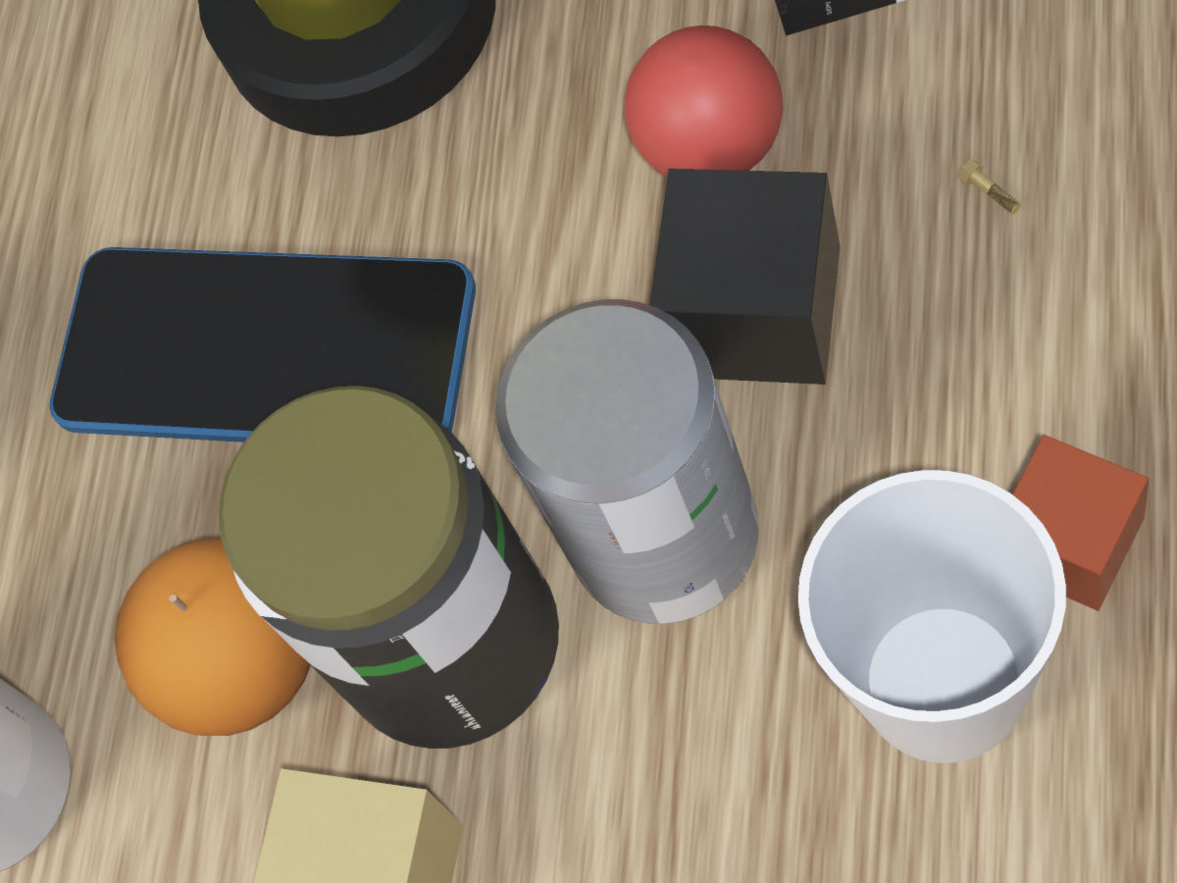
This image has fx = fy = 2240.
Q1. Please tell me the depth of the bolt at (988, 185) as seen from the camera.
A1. 79.4 cm

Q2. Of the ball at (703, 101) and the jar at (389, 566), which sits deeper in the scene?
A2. the ball

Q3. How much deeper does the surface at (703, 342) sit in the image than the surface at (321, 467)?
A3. 11.2 cm

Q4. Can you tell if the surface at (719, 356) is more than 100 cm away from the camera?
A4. no

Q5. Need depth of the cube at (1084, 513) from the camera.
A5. 70.9 cm

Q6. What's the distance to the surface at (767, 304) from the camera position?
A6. 73.8 cm

